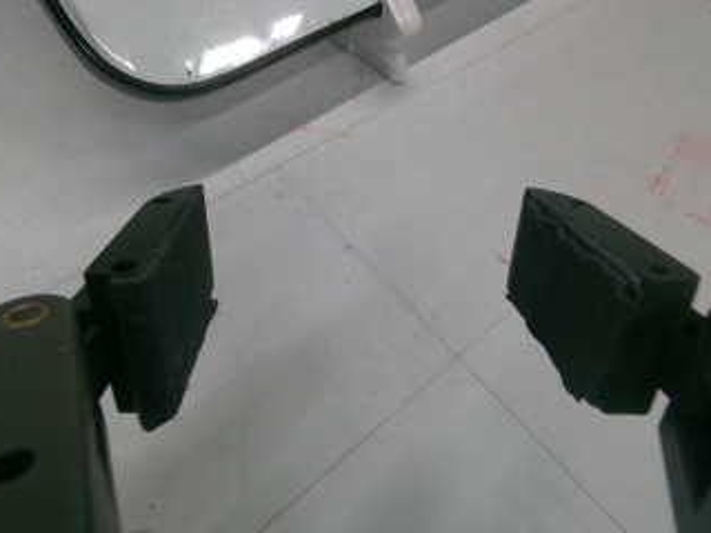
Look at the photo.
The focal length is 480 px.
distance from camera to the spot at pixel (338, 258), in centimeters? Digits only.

16.2

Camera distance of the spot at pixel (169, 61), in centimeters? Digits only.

14.7

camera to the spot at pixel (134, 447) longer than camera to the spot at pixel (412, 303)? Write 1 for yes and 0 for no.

0

